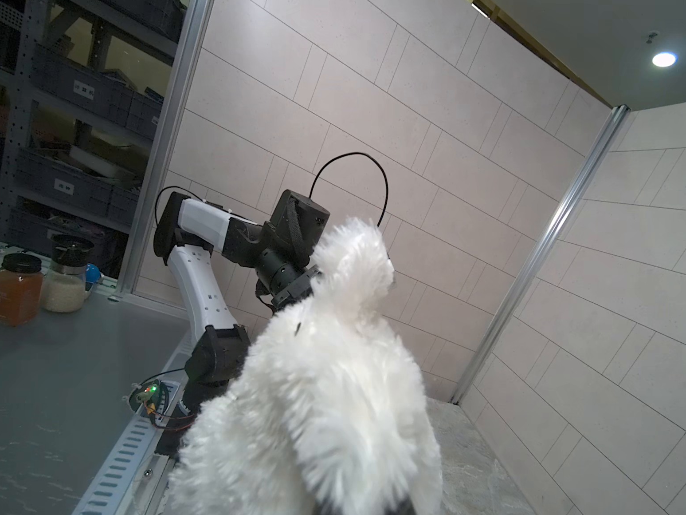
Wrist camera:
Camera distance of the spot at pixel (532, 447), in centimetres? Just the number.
71.5

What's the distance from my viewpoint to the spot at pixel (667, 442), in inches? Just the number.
19.9

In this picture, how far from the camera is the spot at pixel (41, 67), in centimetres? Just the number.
150.6

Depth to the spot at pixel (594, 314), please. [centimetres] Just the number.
70.4

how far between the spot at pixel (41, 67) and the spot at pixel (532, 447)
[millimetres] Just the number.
2399

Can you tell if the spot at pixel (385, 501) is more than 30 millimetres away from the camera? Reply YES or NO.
YES.

